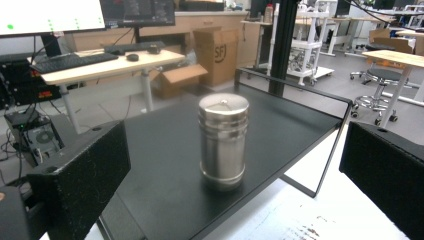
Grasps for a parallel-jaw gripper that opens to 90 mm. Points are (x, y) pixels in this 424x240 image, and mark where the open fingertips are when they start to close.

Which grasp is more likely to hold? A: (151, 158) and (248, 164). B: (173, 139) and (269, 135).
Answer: B

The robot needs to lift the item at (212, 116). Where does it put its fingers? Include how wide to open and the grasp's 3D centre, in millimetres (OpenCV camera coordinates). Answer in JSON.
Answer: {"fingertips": [[187, 133], [258, 137]], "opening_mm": 60, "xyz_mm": [9, 13, 184]}

